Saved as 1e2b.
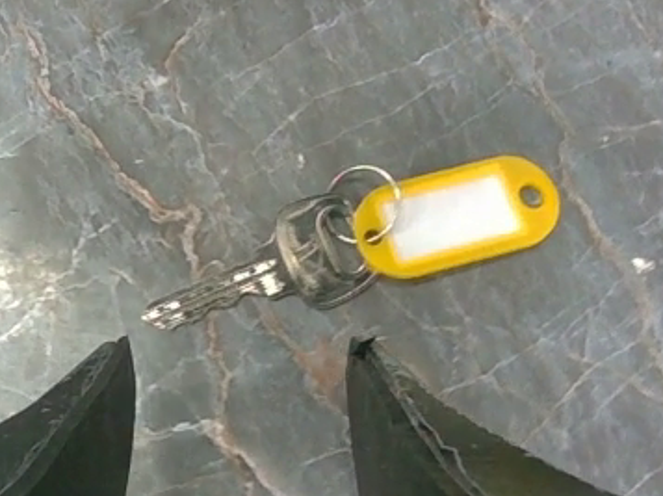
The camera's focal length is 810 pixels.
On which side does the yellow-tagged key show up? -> right
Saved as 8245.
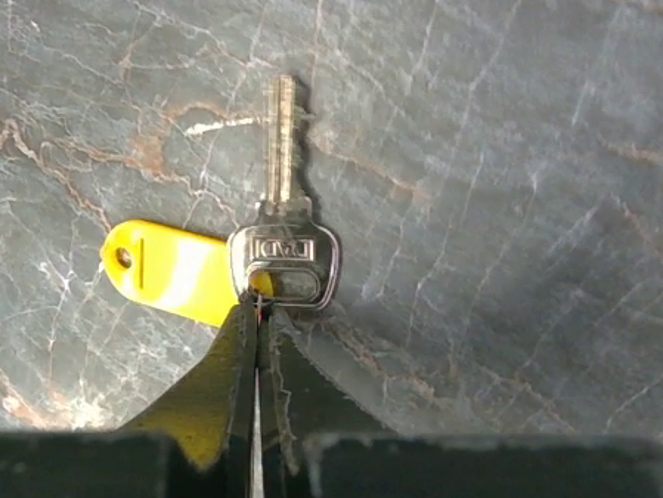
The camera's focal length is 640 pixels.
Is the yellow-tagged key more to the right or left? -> left
